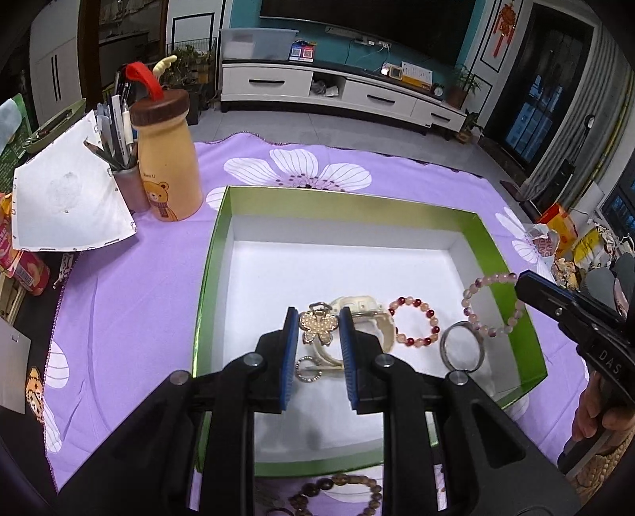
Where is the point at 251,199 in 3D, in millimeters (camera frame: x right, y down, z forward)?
(-57, -45, 204)

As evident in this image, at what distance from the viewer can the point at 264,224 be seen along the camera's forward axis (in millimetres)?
229

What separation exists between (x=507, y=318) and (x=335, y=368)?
185 mm

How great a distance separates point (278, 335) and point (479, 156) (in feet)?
8.885

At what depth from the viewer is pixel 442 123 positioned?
5.700ft

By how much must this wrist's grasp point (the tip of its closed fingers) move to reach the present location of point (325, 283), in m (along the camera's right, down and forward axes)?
(0.008, -0.003, 0.104)

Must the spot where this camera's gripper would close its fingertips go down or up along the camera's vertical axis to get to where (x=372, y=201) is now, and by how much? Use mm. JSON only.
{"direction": "up", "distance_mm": 81}

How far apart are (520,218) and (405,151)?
41.24 inches

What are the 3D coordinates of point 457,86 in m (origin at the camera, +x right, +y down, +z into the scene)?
(1.314, -1.542, 1.609)

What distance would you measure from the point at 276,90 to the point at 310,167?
141.2 centimetres

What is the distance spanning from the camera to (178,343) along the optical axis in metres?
0.171

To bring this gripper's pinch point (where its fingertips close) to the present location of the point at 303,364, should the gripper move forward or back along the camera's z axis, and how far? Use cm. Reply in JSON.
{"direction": "forward", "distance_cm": 5.1}

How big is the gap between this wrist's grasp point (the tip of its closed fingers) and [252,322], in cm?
9.0

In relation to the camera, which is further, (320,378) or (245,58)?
(245,58)

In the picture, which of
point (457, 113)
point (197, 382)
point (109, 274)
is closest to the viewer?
point (197, 382)

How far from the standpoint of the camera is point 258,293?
0.215 metres

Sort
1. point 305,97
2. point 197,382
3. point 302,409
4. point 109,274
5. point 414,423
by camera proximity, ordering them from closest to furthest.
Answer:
point 414,423
point 197,382
point 302,409
point 109,274
point 305,97

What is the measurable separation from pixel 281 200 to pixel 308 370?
0.477ft

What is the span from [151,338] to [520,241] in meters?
0.603

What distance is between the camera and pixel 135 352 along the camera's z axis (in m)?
0.153

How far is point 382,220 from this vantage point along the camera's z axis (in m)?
0.240

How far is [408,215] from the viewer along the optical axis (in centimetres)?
23.8

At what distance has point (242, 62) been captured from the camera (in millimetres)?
1147

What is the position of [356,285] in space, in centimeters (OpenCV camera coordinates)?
(3.9, 3.4, 24.0)

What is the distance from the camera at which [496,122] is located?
1.964 metres

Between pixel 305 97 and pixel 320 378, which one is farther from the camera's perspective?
pixel 305 97

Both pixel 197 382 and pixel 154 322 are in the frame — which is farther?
pixel 154 322
